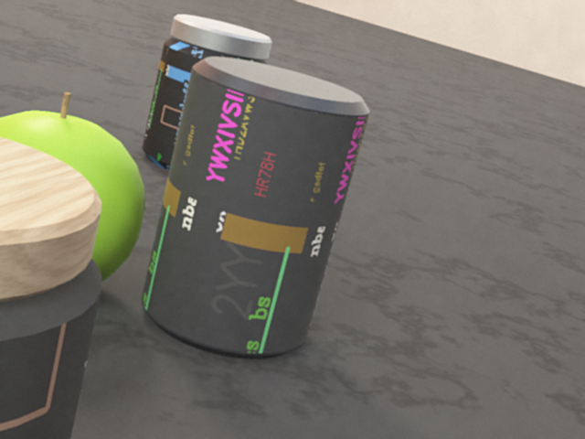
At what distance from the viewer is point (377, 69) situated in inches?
65.62

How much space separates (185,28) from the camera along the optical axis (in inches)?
23.32

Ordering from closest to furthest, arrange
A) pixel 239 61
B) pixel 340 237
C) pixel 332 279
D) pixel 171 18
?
pixel 239 61 < pixel 332 279 < pixel 340 237 < pixel 171 18

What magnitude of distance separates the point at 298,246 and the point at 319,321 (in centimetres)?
8.2

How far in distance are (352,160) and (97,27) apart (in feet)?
3.125

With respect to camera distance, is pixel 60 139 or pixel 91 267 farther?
pixel 60 139

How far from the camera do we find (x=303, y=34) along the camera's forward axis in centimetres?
201.7

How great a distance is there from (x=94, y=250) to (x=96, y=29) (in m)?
0.925

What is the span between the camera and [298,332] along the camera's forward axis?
375mm

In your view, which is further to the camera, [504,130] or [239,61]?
[504,130]

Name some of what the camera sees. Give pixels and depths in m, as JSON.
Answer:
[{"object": "can", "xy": [251, 207], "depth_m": 0.343}]

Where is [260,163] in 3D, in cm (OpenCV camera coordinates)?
(-1.2, -2.1, 33.8)

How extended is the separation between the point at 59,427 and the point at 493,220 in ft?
1.857

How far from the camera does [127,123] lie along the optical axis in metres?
0.724

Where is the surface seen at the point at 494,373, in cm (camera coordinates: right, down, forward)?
(9.4, 7.1, 41.9)

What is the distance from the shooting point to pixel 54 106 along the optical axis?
715 millimetres

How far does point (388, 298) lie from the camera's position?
0.480 m

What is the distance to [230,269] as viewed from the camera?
0.350 meters
